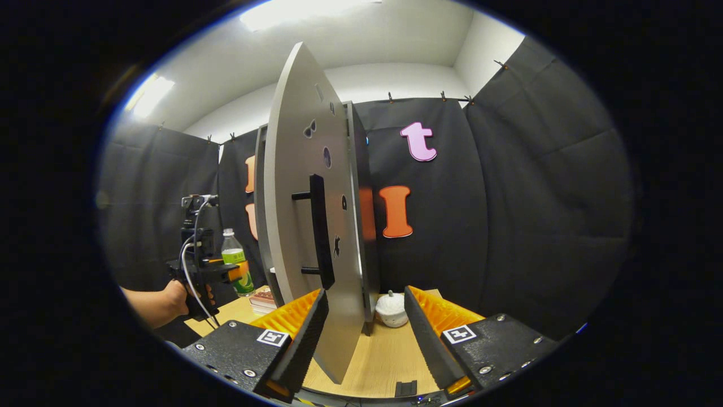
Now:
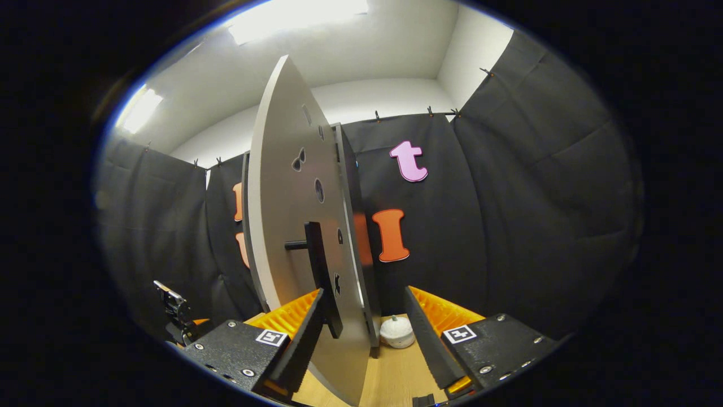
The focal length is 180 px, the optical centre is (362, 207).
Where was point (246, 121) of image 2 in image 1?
[260, 99]
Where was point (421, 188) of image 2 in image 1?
[428, 168]
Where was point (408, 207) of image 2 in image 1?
[415, 185]
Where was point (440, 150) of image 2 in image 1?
[450, 134]
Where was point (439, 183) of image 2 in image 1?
[447, 166]
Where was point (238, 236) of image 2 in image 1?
[248, 207]
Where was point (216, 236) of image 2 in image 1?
[226, 208]
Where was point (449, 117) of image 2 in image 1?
[462, 104]
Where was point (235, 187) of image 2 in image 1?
[247, 161]
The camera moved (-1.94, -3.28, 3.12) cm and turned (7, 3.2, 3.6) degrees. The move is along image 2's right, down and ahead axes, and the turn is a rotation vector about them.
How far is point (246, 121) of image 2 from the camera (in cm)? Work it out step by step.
Match in image 1: (260, 99)
Lens distortion: too large to triangulate
Estimated depth ≈ 153.1 cm
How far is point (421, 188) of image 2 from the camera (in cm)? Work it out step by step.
Match in image 1: (428, 168)
Lens distortion: too large to triangulate
Estimated depth ≈ 101.1 cm
